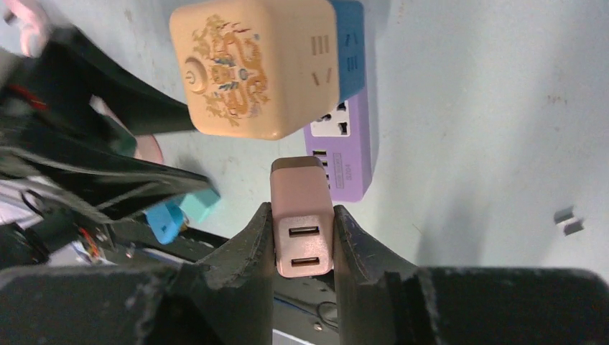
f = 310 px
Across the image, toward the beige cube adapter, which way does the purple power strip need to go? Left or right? Left
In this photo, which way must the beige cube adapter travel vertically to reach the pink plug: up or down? Down
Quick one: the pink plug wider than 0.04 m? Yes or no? No
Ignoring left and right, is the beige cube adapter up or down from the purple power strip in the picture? Up
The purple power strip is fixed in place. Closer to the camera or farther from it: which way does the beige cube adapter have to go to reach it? Farther
